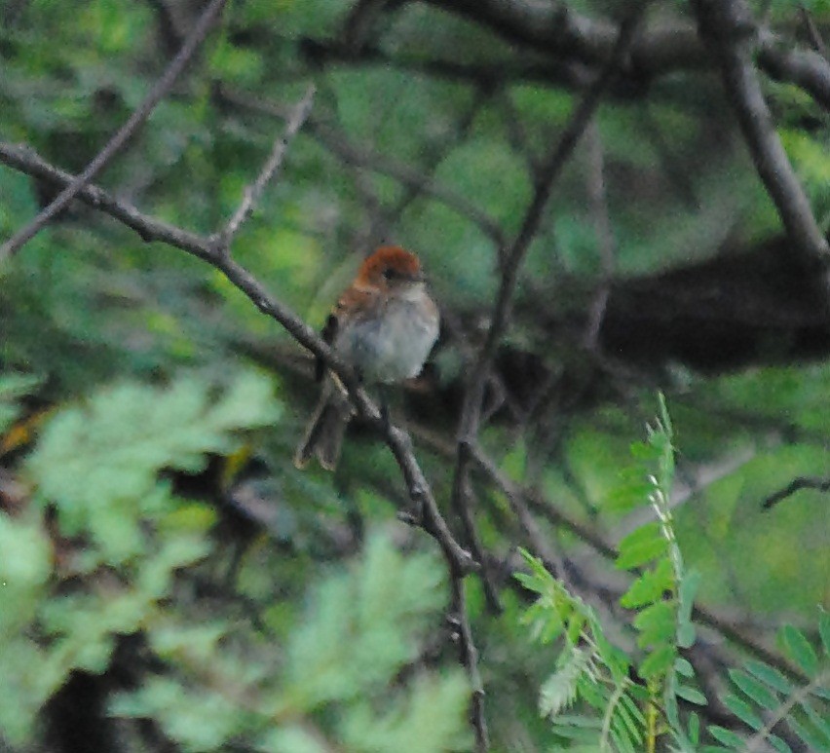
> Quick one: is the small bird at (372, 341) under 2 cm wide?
no
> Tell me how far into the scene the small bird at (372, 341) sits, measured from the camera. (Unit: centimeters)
approx. 81.2 cm
